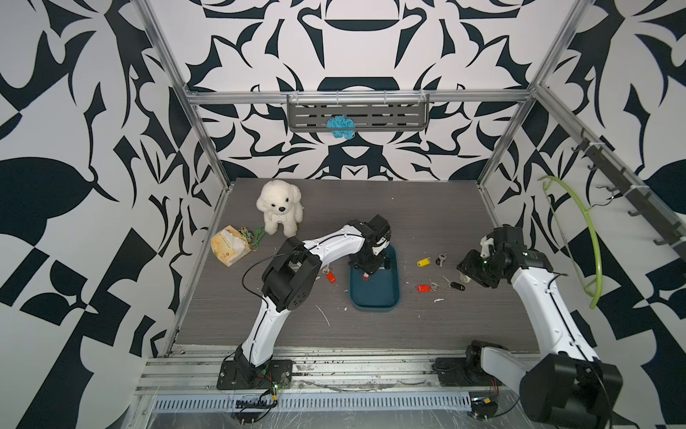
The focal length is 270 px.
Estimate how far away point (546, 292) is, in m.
0.495
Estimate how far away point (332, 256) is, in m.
0.609
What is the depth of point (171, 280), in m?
0.898
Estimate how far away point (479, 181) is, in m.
1.256
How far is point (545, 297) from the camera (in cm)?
48.9
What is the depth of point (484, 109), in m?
1.005
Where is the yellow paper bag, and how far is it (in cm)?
(229, 245), 95.9 cm
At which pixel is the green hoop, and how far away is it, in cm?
(569, 187), 75.9 cm
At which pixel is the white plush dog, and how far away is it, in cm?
(279, 201), 92.1 cm
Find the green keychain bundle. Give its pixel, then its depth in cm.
(253, 238), 103.3 cm
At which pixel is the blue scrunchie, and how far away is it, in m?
(341, 126), 0.923 m
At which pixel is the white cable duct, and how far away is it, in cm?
(389, 401), 71.7 cm
